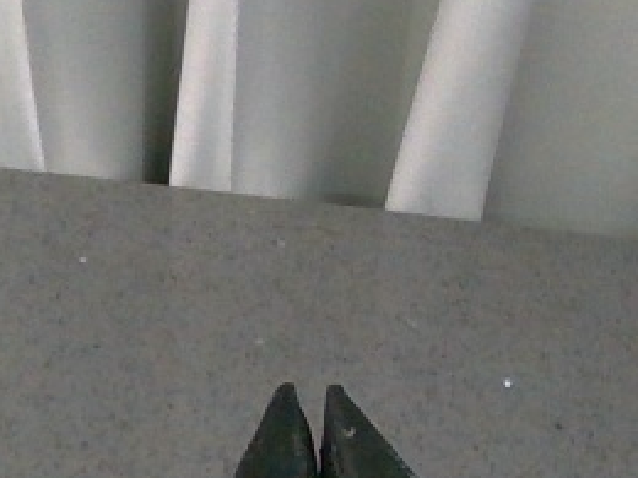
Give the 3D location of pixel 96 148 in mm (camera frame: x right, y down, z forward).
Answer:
(-133, -54, 573)

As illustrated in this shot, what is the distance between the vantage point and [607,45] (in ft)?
1.851

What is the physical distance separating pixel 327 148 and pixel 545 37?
0.137 meters

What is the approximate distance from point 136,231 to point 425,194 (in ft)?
0.560

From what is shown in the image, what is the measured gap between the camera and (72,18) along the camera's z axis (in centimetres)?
51.2

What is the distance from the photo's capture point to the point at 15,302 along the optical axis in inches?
19.16

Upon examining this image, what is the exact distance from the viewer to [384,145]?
0.602 m

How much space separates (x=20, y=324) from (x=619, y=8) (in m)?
0.361

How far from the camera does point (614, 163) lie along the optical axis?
617 millimetres

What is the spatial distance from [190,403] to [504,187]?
258 mm

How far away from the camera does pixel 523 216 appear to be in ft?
2.062

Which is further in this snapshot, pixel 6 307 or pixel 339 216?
pixel 339 216

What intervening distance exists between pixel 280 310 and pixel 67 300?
0.110 metres

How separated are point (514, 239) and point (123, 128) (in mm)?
238

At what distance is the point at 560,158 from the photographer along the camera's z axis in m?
0.607

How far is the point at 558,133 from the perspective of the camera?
1.955 feet

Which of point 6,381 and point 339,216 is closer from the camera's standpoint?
point 6,381

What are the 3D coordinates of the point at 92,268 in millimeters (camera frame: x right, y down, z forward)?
(-122, 16, 516)

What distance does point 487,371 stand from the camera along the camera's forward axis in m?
0.490

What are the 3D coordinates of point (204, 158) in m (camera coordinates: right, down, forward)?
(-0.067, -0.048, 0.570)
